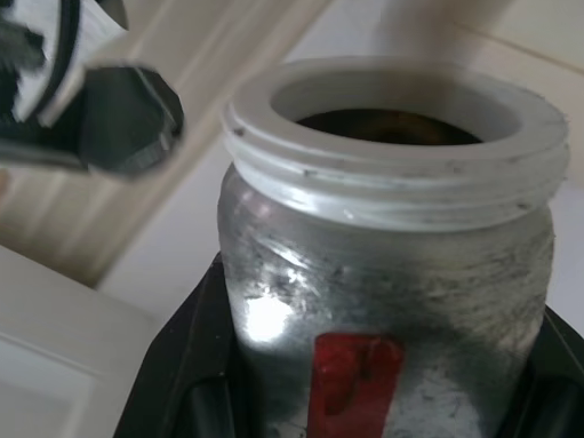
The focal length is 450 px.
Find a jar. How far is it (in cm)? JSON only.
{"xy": [388, 254], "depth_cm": 5.4}
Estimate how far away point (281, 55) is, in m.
0.766
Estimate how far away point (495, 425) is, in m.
0.065
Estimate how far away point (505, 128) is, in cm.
6.4
